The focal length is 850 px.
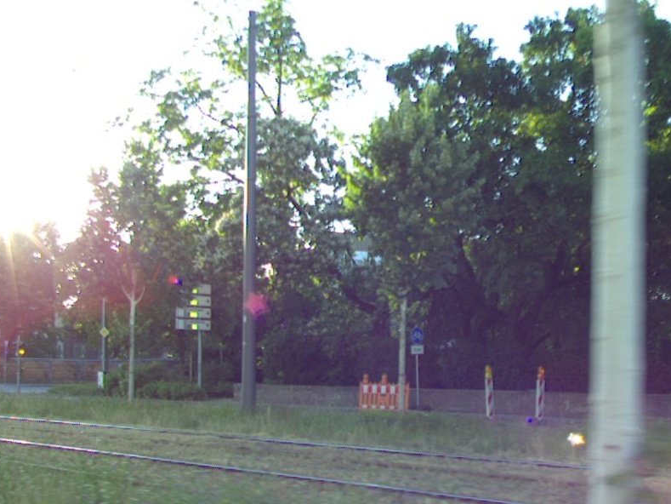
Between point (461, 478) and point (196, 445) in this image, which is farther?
point (196, 445)

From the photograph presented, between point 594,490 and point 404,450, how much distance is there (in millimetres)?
4834

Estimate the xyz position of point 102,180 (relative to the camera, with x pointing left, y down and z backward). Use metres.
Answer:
(6.56, -1.94, -24.42)

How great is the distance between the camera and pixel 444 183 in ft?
55.5

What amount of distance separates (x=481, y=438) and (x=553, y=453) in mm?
2990

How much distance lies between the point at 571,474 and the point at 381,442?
4.65 meters

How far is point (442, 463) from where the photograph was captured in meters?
11.1

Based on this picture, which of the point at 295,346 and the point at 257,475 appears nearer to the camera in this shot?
the point at 257,475

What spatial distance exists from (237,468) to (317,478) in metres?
1.40

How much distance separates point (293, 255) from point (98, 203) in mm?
13035

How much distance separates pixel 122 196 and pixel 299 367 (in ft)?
46.0

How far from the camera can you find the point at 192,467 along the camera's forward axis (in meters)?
10.2

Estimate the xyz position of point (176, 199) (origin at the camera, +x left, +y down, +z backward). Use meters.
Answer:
(4.60, -1.44, -25.08)

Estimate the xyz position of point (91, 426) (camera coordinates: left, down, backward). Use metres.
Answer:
(5.35, 3.72, -18.41)

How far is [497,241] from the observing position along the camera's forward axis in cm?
2656

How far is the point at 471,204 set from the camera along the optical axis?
55.8ft

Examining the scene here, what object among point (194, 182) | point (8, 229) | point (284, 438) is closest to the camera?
point (284, 438)

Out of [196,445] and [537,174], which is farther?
[537,174]

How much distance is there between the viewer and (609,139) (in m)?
2.77

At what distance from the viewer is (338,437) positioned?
14452mm

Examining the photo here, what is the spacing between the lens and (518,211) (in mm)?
26656

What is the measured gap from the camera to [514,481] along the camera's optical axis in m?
9.04

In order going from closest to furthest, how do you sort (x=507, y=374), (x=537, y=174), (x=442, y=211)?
1. (x=442, y=211)
2. (x=537, y=174)
3. (x=507, y=374)
